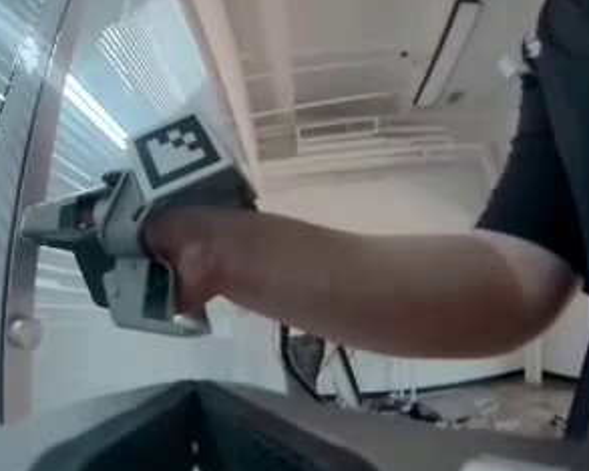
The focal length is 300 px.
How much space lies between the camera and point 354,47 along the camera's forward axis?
115.00 inches

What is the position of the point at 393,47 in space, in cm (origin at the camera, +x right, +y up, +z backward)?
(110.7, 185.5, -295.7)

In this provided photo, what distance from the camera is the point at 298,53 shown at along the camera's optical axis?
2.886 metres

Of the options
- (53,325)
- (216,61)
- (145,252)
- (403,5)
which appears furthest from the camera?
(403,5)

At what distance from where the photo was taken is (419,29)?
2757 mm

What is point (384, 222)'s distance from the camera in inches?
155.54

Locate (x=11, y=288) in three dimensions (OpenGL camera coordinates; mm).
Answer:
(-236, -49, -181)

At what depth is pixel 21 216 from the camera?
19.7cm

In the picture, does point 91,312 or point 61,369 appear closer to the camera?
point 61,369

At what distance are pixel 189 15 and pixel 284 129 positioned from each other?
2.918 meters

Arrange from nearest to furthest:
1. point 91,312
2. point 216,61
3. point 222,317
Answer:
1. point 91,312
2. point 222,317
3. point 216,61

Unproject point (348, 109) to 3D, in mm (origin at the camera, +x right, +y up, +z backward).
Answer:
(723, 1523, -3777)

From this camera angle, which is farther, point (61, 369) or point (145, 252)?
point (61, 369)

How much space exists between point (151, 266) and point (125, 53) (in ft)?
1.754

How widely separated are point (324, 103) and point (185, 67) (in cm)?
291.7

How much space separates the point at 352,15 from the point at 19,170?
10.306 ft

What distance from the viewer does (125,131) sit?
46.0cm

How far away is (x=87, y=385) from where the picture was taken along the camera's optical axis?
297 millimetres

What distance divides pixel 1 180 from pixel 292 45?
3162 millimetres

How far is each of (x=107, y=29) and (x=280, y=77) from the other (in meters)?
3.012

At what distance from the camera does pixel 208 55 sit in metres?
1.345

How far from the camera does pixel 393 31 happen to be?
2760mm

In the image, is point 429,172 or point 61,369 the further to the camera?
point 429,172
